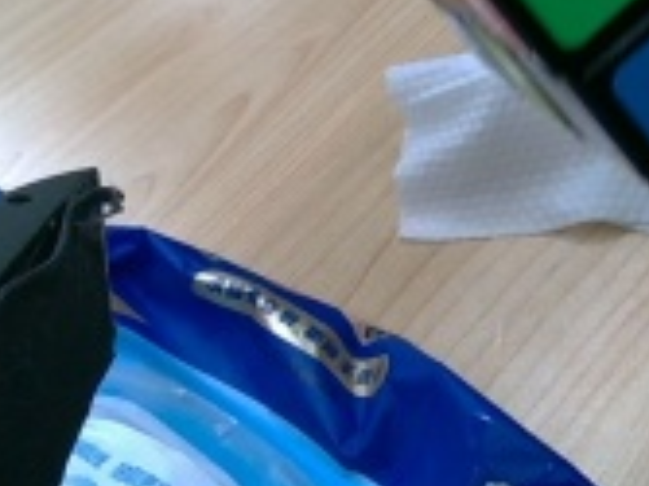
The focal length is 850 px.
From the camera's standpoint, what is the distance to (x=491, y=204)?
0.247 meters

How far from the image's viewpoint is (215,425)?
0.188 m

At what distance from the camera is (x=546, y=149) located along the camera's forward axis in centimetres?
25.8

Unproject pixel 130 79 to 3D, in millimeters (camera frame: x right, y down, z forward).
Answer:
(-80, -67, 344)

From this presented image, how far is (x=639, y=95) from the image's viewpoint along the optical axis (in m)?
0.080

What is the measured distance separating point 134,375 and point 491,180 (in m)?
0.120

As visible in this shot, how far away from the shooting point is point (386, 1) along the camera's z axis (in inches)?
13.41

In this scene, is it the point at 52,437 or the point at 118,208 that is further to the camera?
the point at 118,208

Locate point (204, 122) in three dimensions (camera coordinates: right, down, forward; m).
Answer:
(-0.044, -0.045, 0.311)

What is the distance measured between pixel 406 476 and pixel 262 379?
4.4 cm

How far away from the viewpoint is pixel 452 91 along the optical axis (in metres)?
0.288

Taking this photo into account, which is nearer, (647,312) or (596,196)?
(647,312)

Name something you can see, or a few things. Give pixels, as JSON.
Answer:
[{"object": "white tissue", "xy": [588, 161]}]

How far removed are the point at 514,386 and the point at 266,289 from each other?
6.4 centimetres

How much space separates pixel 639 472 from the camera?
0.182m

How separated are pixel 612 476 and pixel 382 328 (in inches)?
2.36

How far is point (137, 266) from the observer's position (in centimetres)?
22.1

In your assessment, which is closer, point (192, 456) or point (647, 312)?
point (192, 456)
